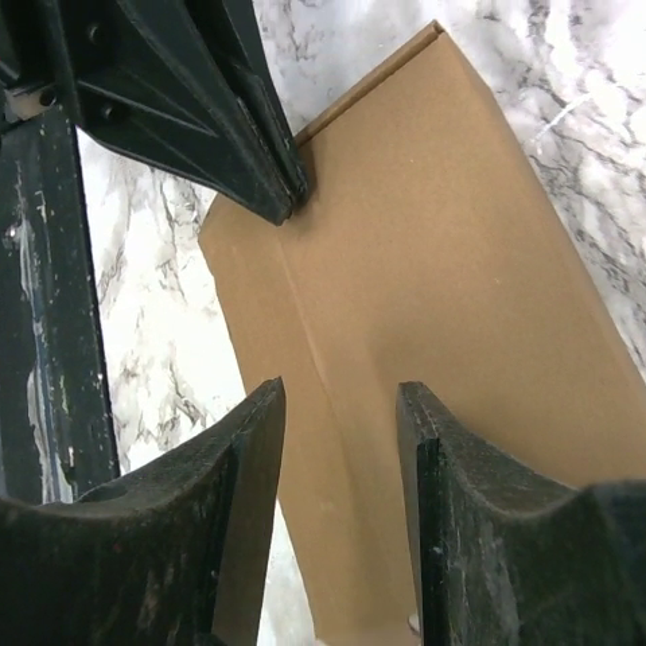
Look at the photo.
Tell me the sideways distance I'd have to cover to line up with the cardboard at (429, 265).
right 2.9 centimeters
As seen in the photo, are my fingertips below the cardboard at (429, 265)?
yes
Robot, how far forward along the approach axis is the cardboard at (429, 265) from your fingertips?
4.6 centimeters
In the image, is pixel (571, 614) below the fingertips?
yes
